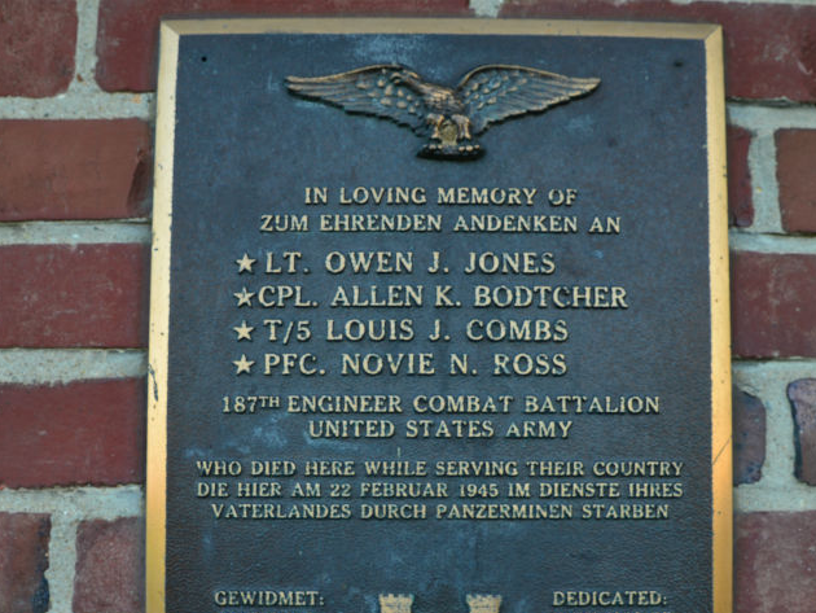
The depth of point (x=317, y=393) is 81 centimeters.
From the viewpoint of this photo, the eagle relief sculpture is 82 centimeters away.
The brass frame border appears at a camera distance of 81 centimeters.
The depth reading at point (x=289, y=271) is 81 centimeters.
